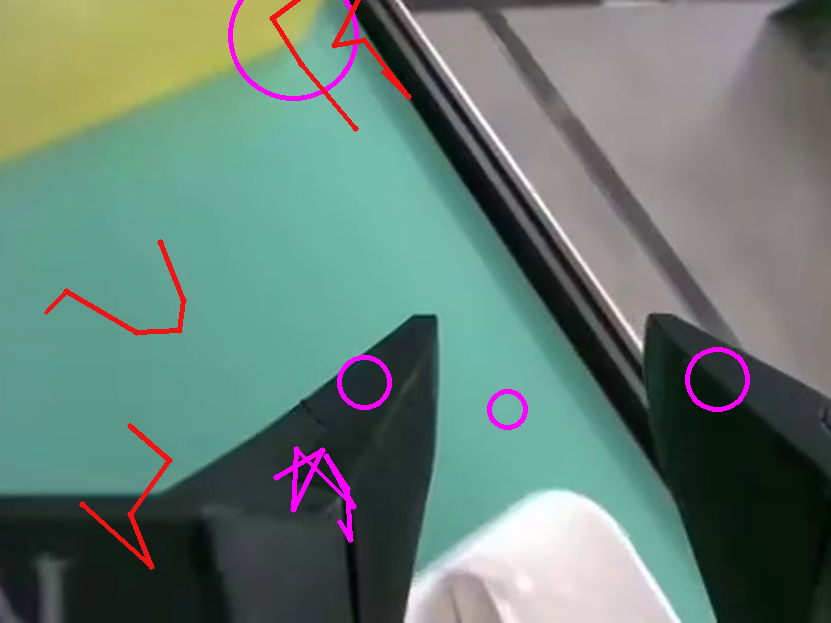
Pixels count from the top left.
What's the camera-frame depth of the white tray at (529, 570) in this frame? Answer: approx. 0.204 meters
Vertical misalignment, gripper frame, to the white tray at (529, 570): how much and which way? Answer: 0.109 meters down
